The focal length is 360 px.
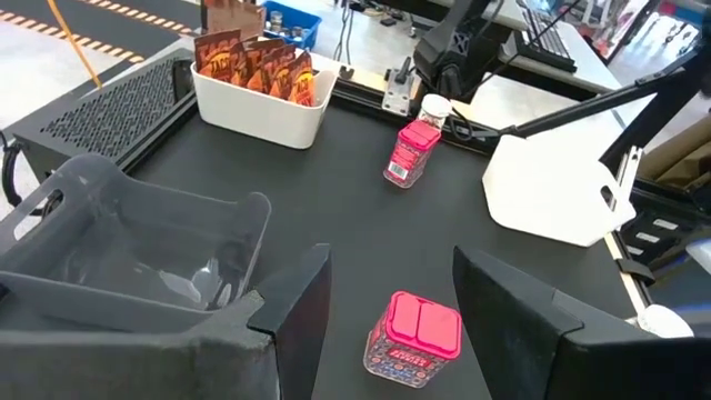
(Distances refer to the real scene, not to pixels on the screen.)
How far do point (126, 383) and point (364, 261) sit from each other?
1.362 feet

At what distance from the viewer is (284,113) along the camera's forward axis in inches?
20.13

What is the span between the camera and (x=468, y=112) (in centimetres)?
78.0

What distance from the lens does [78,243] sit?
14.15 inches

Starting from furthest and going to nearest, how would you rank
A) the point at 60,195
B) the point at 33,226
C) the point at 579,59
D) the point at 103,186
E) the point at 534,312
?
the point at 579,59 > the point at 103,186 > the point at 60,195 > the point at 33,226 > the point at 534,312

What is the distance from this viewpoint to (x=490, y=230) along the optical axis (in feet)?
1.786

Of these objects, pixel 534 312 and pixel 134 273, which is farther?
pixel 134 273

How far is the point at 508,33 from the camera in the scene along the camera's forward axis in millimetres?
920

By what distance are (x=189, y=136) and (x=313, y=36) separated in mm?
2569

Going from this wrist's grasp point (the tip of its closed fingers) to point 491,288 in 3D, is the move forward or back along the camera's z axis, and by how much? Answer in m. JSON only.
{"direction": "back", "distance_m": 0.029}

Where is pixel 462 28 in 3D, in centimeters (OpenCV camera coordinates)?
(17.0, -28.6, 58.3)

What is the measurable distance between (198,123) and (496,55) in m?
0.780

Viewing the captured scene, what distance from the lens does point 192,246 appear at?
15.83 inches

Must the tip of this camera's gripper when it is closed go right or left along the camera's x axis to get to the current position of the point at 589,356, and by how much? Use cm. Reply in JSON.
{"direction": "right", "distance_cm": 2.3}

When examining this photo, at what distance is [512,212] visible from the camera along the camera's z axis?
545 millimetres

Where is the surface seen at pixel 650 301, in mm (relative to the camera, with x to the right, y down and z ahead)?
(431, 144, 525)

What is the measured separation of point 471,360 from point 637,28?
466.6cm

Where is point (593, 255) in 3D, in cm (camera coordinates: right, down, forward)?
(37.2, 8.1, 56.4)

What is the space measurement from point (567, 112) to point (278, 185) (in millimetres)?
509

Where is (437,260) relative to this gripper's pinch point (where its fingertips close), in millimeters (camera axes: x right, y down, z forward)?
(94, 56, 368)

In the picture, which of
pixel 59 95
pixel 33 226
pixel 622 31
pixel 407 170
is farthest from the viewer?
pixel 622 31

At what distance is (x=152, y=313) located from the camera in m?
0.279

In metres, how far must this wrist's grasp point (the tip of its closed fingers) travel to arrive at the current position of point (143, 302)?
0.237

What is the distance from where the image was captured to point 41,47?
204.9 cm

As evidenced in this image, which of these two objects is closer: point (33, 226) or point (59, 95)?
point (33, 226)

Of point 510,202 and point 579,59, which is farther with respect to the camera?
point 579,59

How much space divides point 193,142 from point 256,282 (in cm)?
24.9
